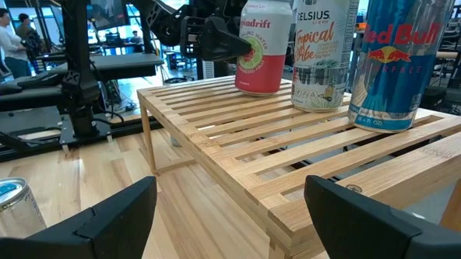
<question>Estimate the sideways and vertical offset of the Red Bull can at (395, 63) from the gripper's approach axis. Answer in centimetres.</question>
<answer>Right 13.6 centimetres; up 4.5 centimetres.</answer>
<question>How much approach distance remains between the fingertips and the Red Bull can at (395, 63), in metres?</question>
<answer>0.109 metres.</answer>
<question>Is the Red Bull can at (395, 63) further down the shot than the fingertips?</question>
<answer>No.</answer>
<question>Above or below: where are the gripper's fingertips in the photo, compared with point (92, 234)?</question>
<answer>Above.</answer>
